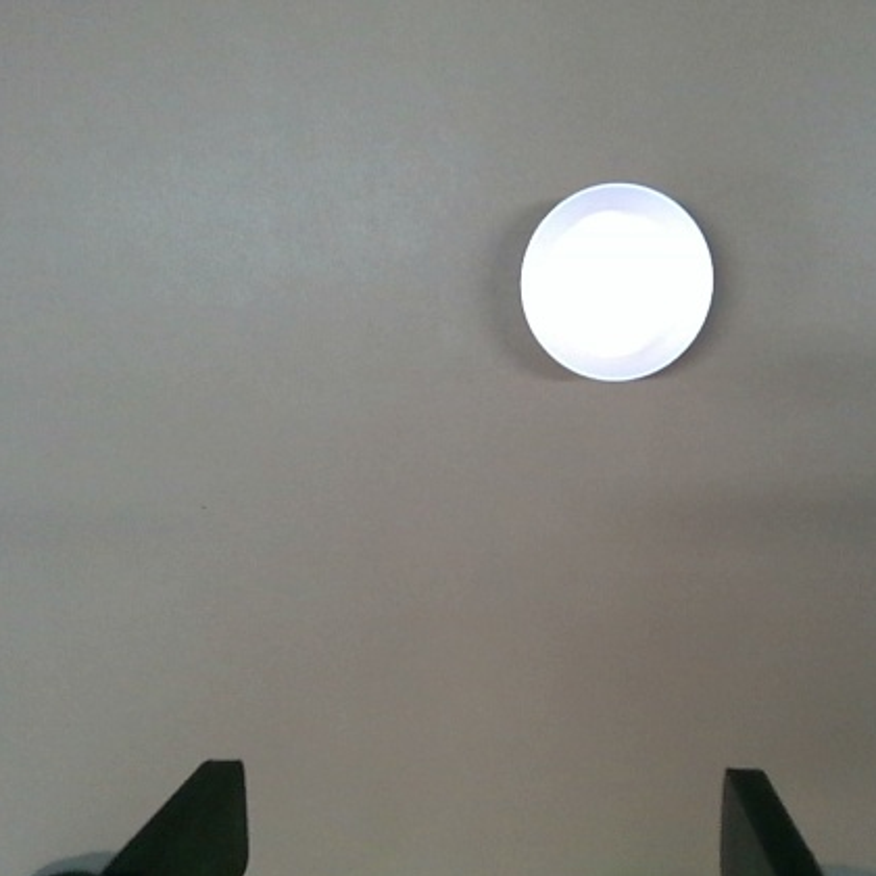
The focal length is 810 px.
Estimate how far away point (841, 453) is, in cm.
56.8
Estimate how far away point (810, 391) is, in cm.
55.8
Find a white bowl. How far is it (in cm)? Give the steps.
Position in the image: (616, 272)
Endpoints: (617, 184), (617, 380)
Size in the image = 380 − 184 = 196 px
Real size ≈ 12.4 cm
Distance = focal length × real size / size in the image = 810 × 12.4 / 196 = 51.2 cm
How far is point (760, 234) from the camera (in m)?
0.535
